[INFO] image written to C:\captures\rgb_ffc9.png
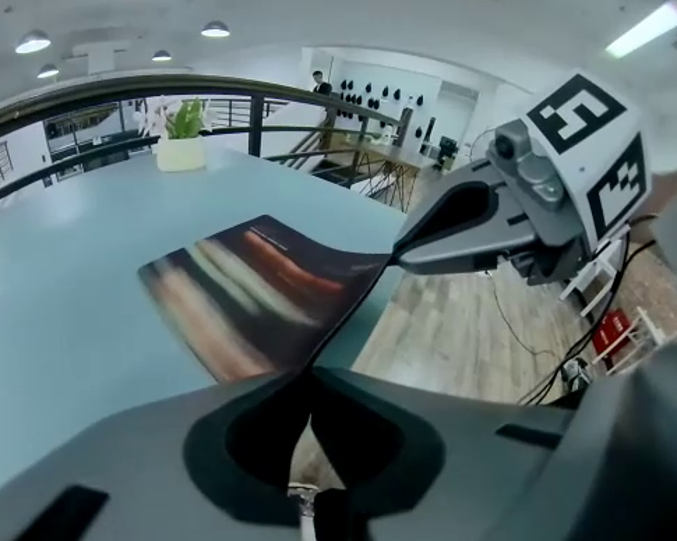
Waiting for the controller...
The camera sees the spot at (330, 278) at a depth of 236 millimeters.
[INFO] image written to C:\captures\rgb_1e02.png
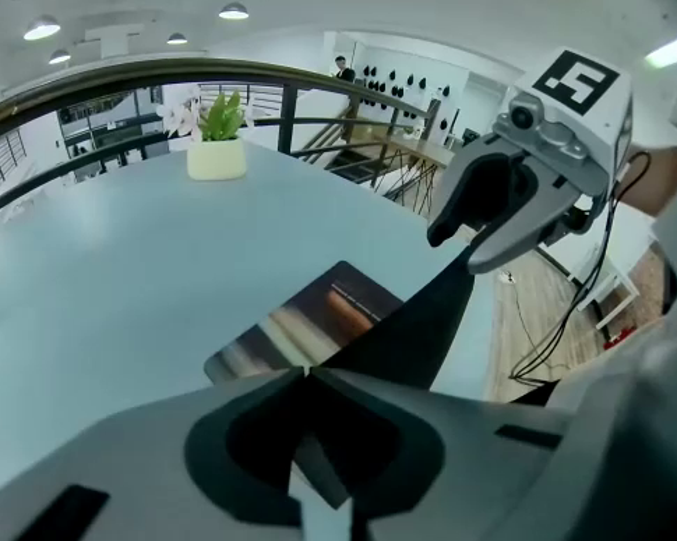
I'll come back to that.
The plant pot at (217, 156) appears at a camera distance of 321 millimeters.
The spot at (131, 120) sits 2942 millimeters from the camera.
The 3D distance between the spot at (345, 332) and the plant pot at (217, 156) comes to 378 millimeters.
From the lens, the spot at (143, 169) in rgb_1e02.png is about 326 millimeters away.
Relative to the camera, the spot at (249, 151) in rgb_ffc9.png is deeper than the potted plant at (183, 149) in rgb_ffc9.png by 575 millimeters.
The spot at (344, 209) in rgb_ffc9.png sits 387 millimeters from the camera.
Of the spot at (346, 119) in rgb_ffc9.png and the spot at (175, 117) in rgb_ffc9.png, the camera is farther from the spot at (346, 119) in rgb_ffc9.png.
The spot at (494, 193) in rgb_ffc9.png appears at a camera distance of 138 millimeters.
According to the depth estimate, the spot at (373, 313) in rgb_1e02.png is 225 millimeters from the camera.
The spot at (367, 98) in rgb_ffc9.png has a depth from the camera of 4168 millimeters.
